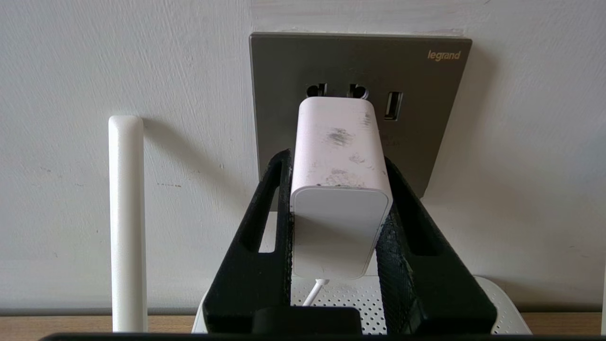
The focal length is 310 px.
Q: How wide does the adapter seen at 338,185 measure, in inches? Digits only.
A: 1.2
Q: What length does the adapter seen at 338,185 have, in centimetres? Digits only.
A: 7.1
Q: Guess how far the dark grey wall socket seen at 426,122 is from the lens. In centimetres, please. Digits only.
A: 13.9
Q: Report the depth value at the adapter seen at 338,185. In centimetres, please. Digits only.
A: 9.0
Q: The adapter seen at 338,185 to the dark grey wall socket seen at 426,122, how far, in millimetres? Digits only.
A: 72
